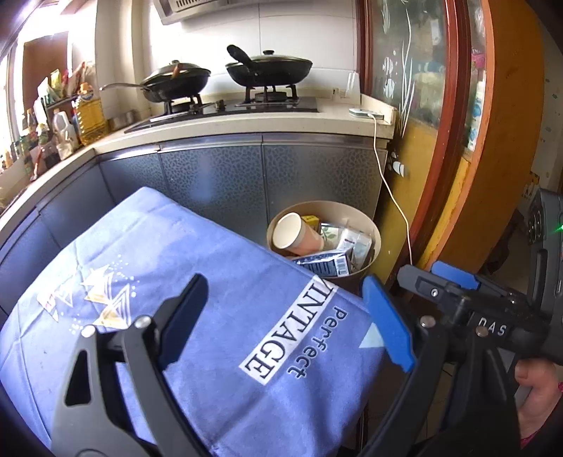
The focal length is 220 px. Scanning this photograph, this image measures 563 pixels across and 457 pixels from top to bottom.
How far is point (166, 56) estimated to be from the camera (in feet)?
2.647

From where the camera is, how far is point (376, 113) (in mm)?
534

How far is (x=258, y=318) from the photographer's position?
9.51 inches

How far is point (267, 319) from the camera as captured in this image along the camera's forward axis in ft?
0.793

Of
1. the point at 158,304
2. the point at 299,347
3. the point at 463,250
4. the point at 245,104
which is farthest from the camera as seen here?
the point at 245,104

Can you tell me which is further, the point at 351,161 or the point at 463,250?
the point at 351,161

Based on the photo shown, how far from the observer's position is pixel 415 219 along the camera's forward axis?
0.424m

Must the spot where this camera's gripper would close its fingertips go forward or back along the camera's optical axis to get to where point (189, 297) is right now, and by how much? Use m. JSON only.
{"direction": "back", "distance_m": 0.039}

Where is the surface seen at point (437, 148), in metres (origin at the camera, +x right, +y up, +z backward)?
(0.285, 0.141, -0.315)

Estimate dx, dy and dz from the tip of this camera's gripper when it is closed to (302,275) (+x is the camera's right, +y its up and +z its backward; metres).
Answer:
(0.023, -0.034, -0.150)

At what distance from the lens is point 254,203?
2.371 ft

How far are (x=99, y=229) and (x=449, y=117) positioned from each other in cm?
71.8

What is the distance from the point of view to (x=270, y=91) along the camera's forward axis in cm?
77.1

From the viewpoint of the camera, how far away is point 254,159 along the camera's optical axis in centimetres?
62.5

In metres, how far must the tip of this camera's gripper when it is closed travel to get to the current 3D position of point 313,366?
0.142

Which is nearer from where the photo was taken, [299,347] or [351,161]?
[299,347]

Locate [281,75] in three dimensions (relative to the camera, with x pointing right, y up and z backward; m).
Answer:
(-0.009, 0.495, -0.605)

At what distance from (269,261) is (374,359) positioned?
0.622 ft

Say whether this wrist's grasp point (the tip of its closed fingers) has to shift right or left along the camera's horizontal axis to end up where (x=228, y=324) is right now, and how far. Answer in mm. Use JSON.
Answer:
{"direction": "left", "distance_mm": 67}

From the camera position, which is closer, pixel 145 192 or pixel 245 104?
pixel 145 192

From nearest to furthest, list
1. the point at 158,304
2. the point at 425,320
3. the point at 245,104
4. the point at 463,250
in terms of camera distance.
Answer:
the point at 425,320
the point at 158,304
the point at 463,250
the point at 245,104

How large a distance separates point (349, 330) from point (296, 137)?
504 millimetres

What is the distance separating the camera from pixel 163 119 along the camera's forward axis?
681mm

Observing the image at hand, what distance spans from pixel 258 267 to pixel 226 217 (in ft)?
1.727

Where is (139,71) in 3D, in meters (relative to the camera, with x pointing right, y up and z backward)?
(-0.841, 0.877, -0.808)

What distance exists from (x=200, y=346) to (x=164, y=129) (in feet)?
2.073

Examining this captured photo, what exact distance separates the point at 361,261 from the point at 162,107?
4.296 ft
